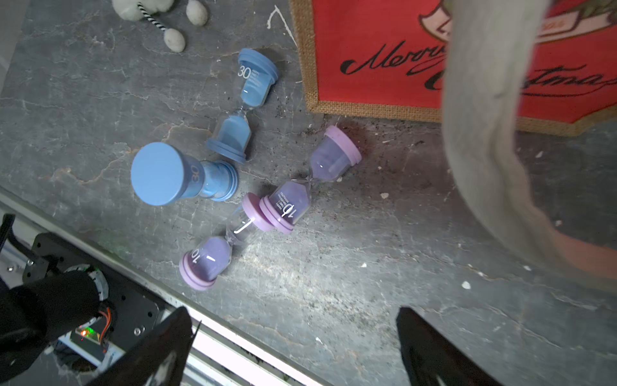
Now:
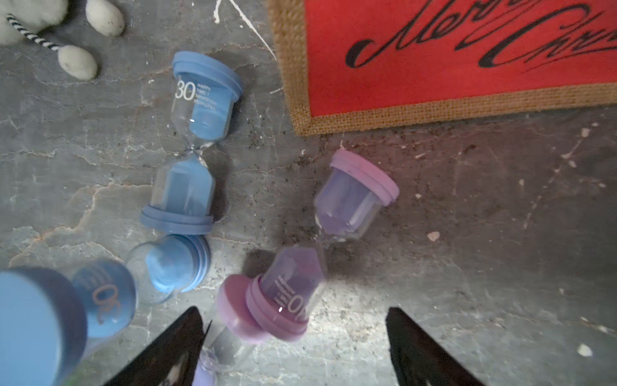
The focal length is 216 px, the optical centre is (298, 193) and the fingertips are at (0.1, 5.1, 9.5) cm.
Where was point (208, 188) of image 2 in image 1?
[247, 135]
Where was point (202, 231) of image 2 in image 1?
[239, 160]
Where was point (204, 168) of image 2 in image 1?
[246, 123]
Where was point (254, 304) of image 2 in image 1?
[264, 207]
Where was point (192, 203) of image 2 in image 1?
[236, 142]
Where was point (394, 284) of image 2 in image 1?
[353, 221]
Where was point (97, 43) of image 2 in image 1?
[187, 28]
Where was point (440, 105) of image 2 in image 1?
[402, 109]
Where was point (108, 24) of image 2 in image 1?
[198, 19]
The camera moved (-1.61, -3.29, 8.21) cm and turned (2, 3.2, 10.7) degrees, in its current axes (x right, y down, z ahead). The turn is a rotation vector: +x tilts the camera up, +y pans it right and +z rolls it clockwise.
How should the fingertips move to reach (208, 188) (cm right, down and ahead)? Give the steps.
Same point in image 1: (247, 135)
Lens distortion: small, but non-square pixels can throw off triangulation
Estimated depth ≈ 14.2 cm
Right of the camera = (x - centre x) * depth / focal length = (208 - 298) * 14.2 / 216 = -5.9 cm
Down from the camera = (y - centre y) * depth / focal length = (188 - 193) * 14.2 / 216 = -0.3 cm
From the fingertips = (right, down, depth) - fingertips = (-5.9, -0.3, 14.2) - (0.1, 5.1, 9.5) = (-6.0, -5.4, 4.7) cm
Would the fingertips close on that exact spot? no
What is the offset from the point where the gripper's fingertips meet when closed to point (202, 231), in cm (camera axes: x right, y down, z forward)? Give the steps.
Same point in image 1: (239, 160)
Lens distortion: small, but non-square pixels can throw off triangulation
Estimated depth ≈ 13.6 cm
Right of the camera ≈ -6.1 cm
Down from the camera ≈ 2.2 cm
From the fingertips = (right, down, depth) - fingertips = (-6.1, 2.2, 13.6) - (0.1, 5.1, 9.5) = (-6.2, -2.9, 4.1) cm
Would the fingertips close on that exact spot? no
